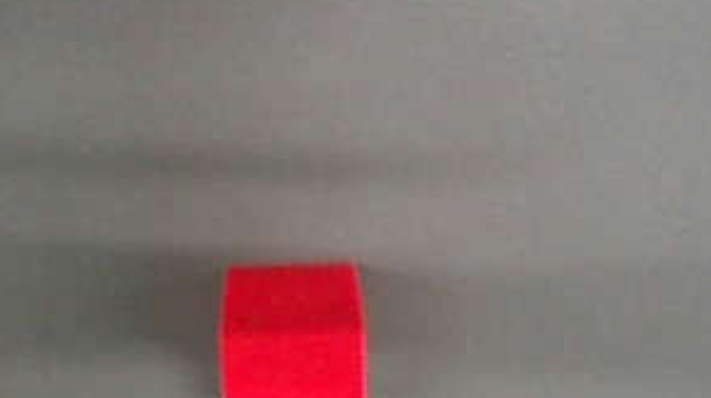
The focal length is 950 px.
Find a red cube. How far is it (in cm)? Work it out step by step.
Position in the image: (294, 333)
Edges: (220, 360), (364, 357)
Apparent size = sqrt((364 - 220)^2 + (360 - 357)^2) = 144 px
Real size ≈ 3.5 cm
Depth = focal length * real size / apparent size = 950 * 3.5 / 144 = 23.1 cm
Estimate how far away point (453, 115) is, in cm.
24.5
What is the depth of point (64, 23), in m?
0.233
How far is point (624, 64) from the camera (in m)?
0.242
